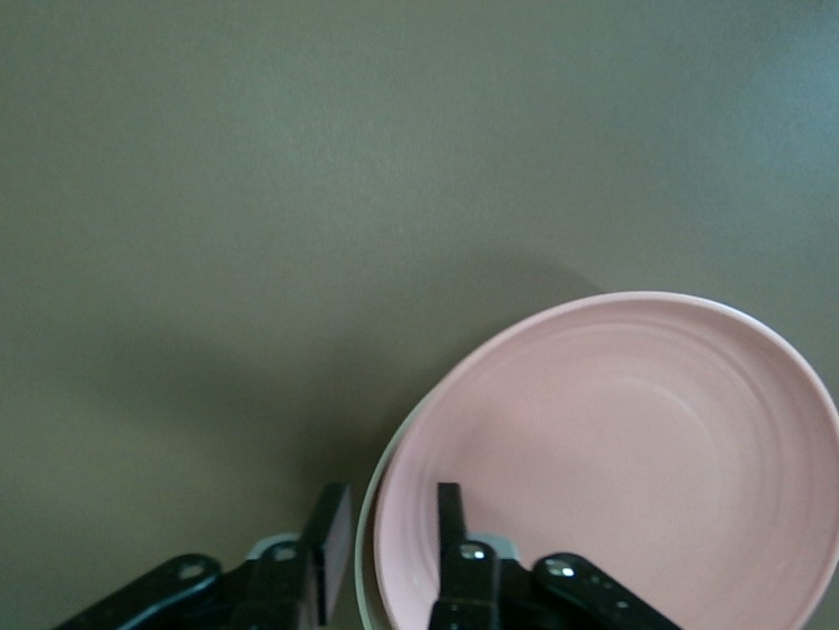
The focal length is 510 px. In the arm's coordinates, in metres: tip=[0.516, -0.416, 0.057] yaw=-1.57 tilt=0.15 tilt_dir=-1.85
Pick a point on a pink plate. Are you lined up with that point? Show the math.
Pink plate: at (648, 433)
Spot straight below the gripper: (383, 457)
Offset right in the picture ≈ 0.117 m
Offset up in the picture ≈ 0.003 m
Picture right, in the arm's axes = (cos(yaw), sin(yaw)) = (cos(-1.57), sin(-1.57)) = (0.001, -1.000)
Picture up, in the arm's axes = (-sin(yaw), cos(yaw)) = (1.000, 0.001)
Move = offset right · picture right + offset up · picture up = 0.117 · (0.001, -1.000) + 0.003 · (1.000, 0.001) = (0.003, -0.117) m
Target = tip + move = (0.516, -0.416) + (0.003, -0.117) = (0.519, -0.533) m
Distance to move = √(0.003² + (-0.117)²) = 0.117 m
Lined up (within 0.02 m)? 0.117 ≥ 0.02, so no
